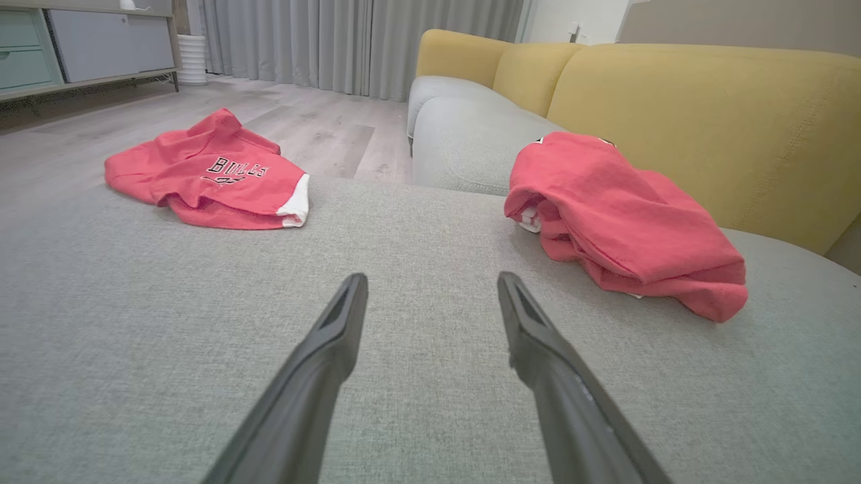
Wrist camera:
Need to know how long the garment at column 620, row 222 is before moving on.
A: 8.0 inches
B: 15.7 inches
A: 8.0 inches
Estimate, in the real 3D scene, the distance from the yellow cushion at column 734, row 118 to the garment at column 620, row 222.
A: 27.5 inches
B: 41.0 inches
A: 27.5 inches
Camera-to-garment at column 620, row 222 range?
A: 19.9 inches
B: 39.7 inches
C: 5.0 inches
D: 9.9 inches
D: 9.9 inches
